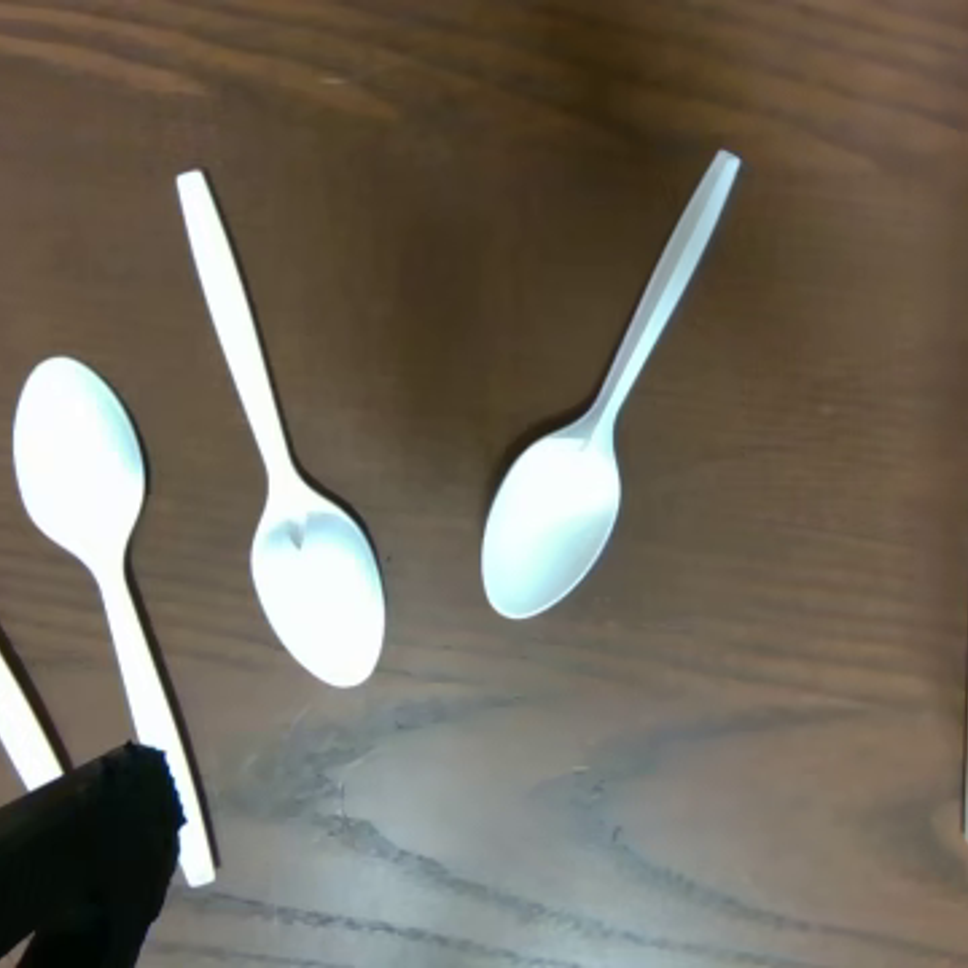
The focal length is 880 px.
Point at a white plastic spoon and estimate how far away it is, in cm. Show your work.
Pixel: (315, 568)
Edge pixels: (183, 176), (352, 684)
Span in pixels = √((352 − 183)² + (684 − 176)²) = 535 px
True span ≈ 17.1 cm
Depth = focal length × true span / span in pixels = 880 × 17.1 / 535 = 28.1 cm
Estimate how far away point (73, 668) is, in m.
0.270
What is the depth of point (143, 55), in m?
0.278
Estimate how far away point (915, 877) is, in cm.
29.3
